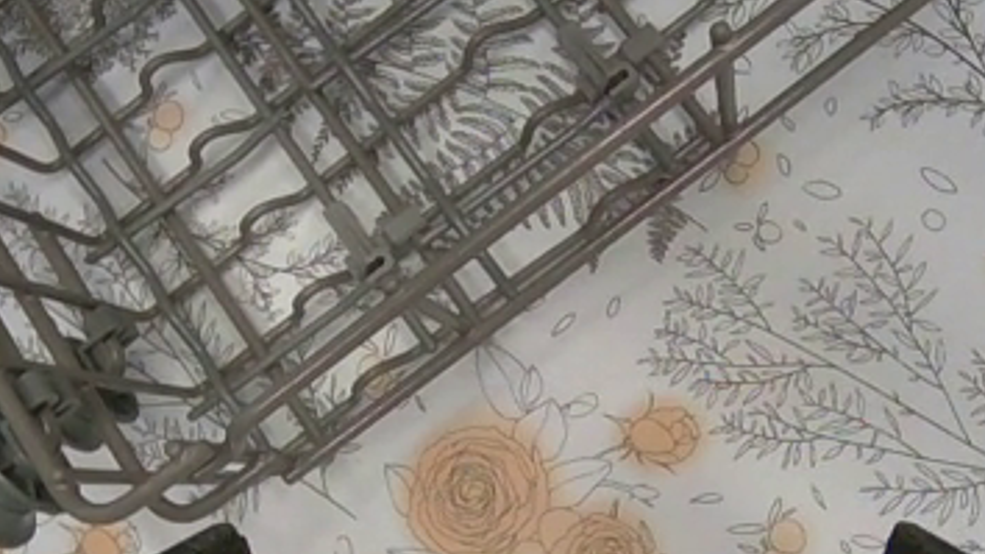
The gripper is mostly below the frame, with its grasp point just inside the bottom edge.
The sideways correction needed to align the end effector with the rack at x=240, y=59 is 102 mm left.
